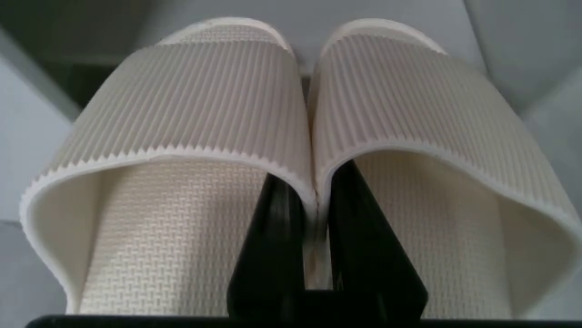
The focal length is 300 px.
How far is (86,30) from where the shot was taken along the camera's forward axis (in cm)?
22.4

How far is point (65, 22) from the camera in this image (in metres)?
0.223

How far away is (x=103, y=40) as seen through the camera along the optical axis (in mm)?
225

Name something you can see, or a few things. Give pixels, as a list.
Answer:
- slippers [300,128]

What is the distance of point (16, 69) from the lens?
0.133m

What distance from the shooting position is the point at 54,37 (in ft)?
0.723

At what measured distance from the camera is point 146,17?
9.02 inches
